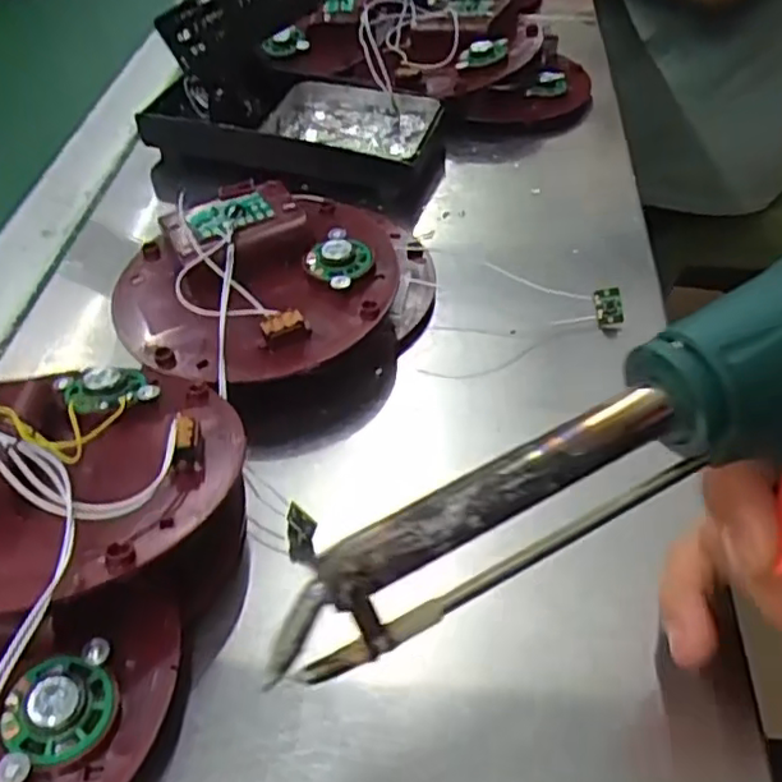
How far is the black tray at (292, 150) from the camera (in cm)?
45.4
